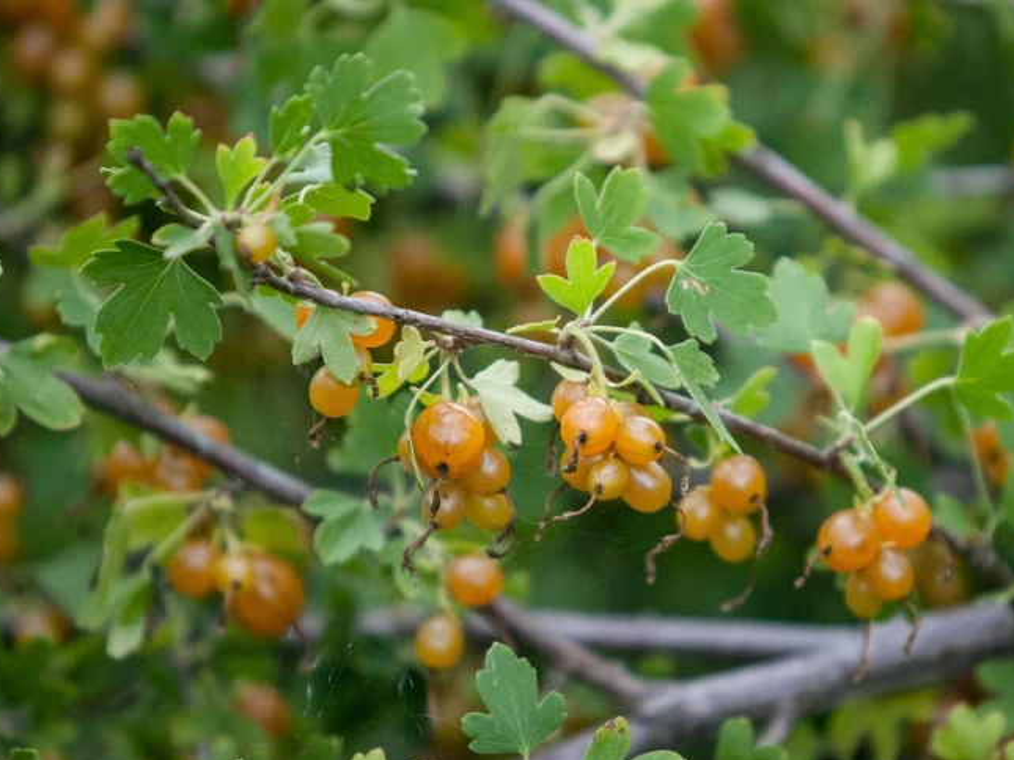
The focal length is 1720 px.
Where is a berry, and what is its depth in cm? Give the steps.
Location: (269, 598)
Edge pixels: (255, 633), (283, 560)
Size in the image = sqrt((283 - 255)^2 + (633 - 560)^2) = 78 px
True size ≈ 1.3 cm
Distance from the camera = focal length * true size / size in the image = 1720 * 1.3 / 78 = 28.7 cm
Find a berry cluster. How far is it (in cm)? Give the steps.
Location: (241, 584)
Edge pixels: (172, 556), (301, 609)
Size in the image = sqrt((301 - 172)^2 + (609 - 556)^2) = 139 px
True size ≈ 2.4 cm
Distance from the camera = focal length * true size / size in the image = 1720 * 2.4 / 139 = 29.7 cm
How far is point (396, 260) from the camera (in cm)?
42.4
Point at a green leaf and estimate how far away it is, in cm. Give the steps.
Location: (151, 304)
Edge pixels: (84, 271), (219, 337)
Size in the image = sqrt((219 - 84)^2 + (337 - 271)^2) = 150 px
True size ≈ 2.1 cm
Distance from the camera = focal length * true size / size in the image = 1720 * 2.1 / 150 = 24.1 cm
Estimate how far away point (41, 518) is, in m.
0.367
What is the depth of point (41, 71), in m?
0.405
